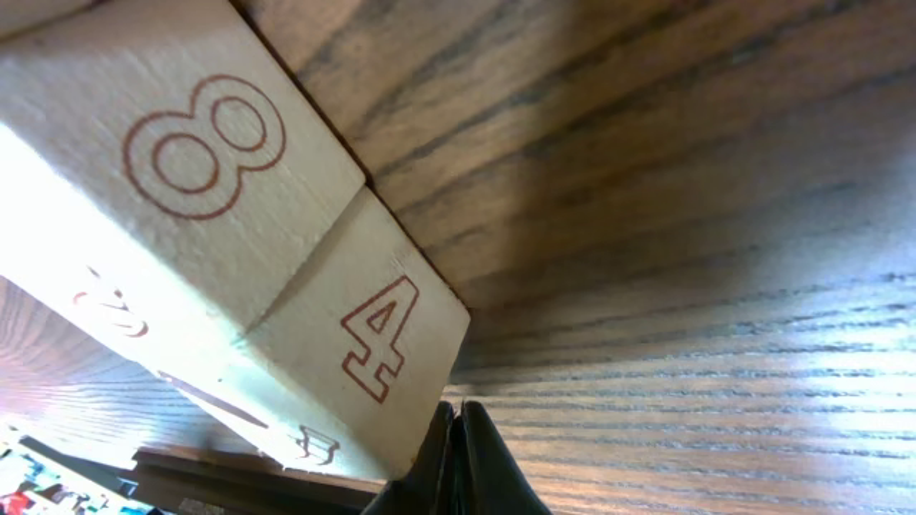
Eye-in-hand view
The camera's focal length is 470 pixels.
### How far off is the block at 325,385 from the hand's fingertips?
4.5 cm

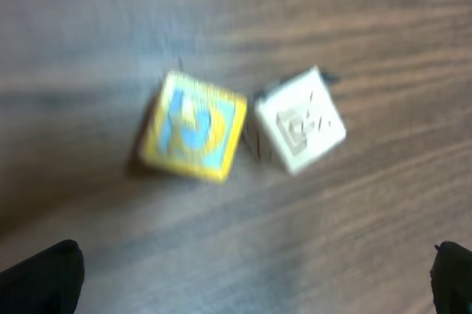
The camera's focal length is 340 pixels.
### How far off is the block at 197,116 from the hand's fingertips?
4.8 cm

